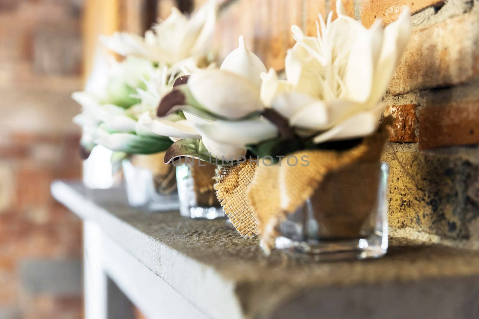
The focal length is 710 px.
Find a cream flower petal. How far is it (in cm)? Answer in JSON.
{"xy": [363, 63], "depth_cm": 49.3}
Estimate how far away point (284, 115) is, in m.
0.486
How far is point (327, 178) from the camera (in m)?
0.477
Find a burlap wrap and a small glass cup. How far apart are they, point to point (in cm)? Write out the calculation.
Burlap wrap: at (301, 184), depth ≈ 47.3 cm
Small glass cup: at (341, 217), depth ≈ 48.7 cm
Difference across the image ≈ 3.7 cm
Depth difference = 48.7 − 47.3 = 1.4 cm
Straight-line distance = √(difference across the image² + depth difference²) = √(3.7² + 1.4²) = 4.0 cm
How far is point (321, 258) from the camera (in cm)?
48.8
